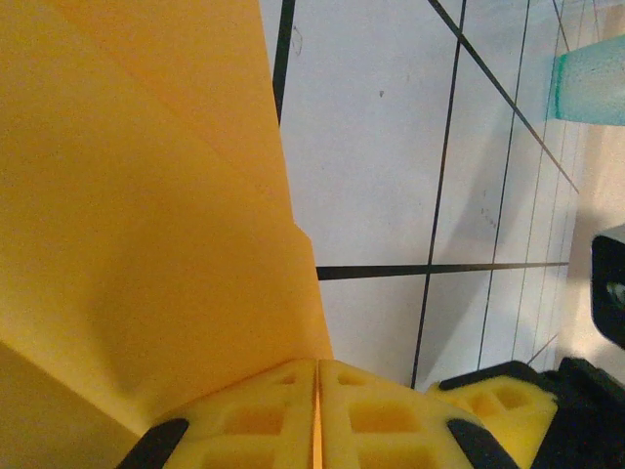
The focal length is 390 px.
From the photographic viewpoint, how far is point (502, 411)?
0.134m

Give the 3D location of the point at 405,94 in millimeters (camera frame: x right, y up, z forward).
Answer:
(33, 49, 134)

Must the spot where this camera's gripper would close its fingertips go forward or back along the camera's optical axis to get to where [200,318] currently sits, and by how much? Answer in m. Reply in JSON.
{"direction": "back", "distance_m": 0.021}

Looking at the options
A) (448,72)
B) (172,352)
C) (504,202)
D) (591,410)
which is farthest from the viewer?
(504,202)

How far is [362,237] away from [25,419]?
0.305ft

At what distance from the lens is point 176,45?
0.068 m

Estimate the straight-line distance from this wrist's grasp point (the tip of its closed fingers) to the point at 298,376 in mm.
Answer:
15

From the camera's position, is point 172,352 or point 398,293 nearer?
point 172,352

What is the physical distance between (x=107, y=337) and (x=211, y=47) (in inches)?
2.17

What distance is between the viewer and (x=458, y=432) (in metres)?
0.060

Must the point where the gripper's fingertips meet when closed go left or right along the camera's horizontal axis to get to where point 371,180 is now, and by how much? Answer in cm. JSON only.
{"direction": "right", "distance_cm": 1.8}

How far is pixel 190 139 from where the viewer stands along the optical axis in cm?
6.8

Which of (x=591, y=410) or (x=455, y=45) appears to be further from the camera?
(x=455, y=45)

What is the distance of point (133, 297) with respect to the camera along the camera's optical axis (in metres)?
0.063

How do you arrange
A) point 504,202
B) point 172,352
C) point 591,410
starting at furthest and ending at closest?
point 504,202, point 591,410, point 172,352

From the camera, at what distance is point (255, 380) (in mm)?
78

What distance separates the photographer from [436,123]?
0.154 metres

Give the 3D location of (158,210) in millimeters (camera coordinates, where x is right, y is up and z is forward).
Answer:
(-25, 4, 64)

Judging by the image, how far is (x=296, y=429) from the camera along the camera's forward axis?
0.202 feet

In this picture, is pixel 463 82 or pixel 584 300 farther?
pixel 584 300

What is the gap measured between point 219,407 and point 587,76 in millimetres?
360

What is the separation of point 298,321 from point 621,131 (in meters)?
0.689

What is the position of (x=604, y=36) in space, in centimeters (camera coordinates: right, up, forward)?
(40.7, 27.8, 53.2)

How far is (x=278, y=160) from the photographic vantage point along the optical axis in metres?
0.090

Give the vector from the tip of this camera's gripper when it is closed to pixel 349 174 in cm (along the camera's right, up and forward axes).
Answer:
(1.0, 5.2, 2.0)

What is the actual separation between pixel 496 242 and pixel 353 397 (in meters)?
0.205

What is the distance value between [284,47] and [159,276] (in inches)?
2.31
